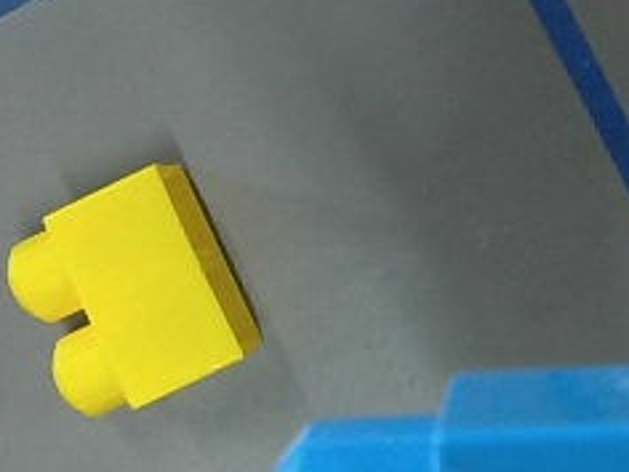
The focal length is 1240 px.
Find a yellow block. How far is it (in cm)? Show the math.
Pixel: (129, 260)
Opposite edges: (84, 198), (174, 391)
Size in the image = √((174 − 84)² + (391 − 198)²) = 213 px
Real size ≈ 6.3 cm
Depth = focal length × real size ÷ size in the image = 1240 × 6.3 ÷ 213 = 36.7 cm
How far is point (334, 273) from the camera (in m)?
0.393
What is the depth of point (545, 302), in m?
0.392
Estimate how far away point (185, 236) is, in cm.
36.4
